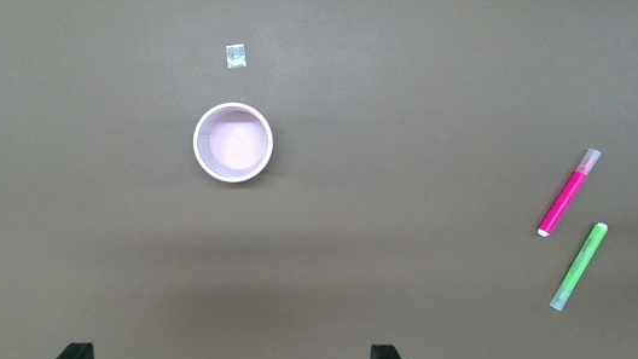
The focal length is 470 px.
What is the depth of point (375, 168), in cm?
63.0
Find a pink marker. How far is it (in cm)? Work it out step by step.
Position in the image: (578, 178)
Edges: (541, 235), (596, 150)
Size in pixels = √((596 - 541)² + (235 - 150)²) = 101 px
Actual size ≈ 13.2 cm
Distance = focal length × actual size / size in pixels = 470 × 13.2 / 101 = 61.4 cm
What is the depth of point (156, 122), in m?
0.632
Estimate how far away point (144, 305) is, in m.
0.659
